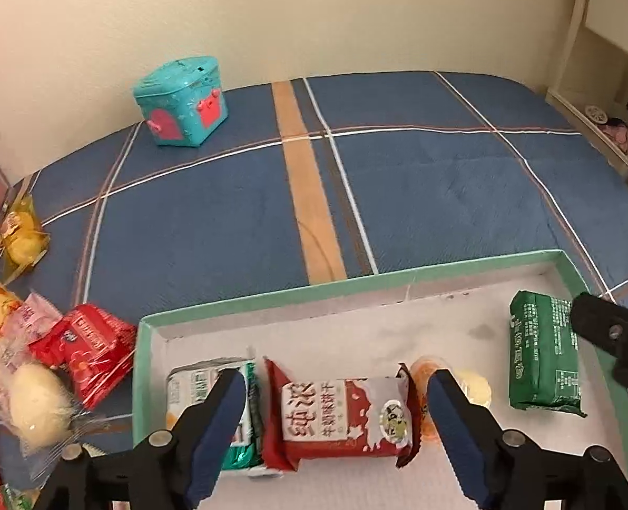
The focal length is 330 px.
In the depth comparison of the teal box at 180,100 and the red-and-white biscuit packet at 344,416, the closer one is the red-and-white biscuit packet.
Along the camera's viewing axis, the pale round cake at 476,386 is 13.9 centimetres out.
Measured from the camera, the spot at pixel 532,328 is 15.5 centimetres away.
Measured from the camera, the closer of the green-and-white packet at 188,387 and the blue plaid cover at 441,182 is the green-and-white packet.
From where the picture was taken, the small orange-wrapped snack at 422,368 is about 15.0 centimetres away.
